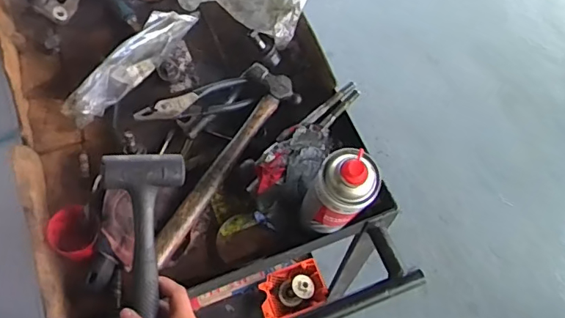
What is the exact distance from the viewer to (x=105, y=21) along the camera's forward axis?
829 millimetres

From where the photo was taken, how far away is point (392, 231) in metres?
1.524

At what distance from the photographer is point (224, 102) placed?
0.763 meters

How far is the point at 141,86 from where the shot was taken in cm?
77.4

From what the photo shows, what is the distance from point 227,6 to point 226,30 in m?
0.039

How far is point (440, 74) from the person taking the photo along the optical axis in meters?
1.667

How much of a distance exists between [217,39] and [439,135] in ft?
3.020

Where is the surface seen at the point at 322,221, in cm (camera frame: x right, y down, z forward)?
(4.9, 7.8, 61.9)

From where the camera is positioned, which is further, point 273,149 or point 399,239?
point 399,239

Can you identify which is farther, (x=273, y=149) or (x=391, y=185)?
(x=391, y=185)

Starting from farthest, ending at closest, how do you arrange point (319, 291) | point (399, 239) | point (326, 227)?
point (399, 239), point (319, 291), point (326, 227)

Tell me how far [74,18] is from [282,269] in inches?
32.35

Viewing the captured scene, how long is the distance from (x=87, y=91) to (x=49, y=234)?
216mm

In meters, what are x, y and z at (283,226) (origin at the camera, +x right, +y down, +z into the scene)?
(0.001, 0.091, 0.675)

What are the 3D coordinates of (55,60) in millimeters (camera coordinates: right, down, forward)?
(-360, -156, 794)

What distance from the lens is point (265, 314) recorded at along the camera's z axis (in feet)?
4.258

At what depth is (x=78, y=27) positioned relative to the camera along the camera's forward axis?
2.697 ft

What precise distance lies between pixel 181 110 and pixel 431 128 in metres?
1.045

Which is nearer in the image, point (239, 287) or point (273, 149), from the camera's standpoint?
point (273, 149)

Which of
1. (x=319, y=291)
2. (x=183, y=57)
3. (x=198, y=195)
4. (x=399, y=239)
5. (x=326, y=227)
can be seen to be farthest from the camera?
(x=399, y=239)

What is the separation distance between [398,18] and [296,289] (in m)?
1.088

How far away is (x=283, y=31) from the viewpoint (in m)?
0.789

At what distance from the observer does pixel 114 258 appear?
2.116 feet
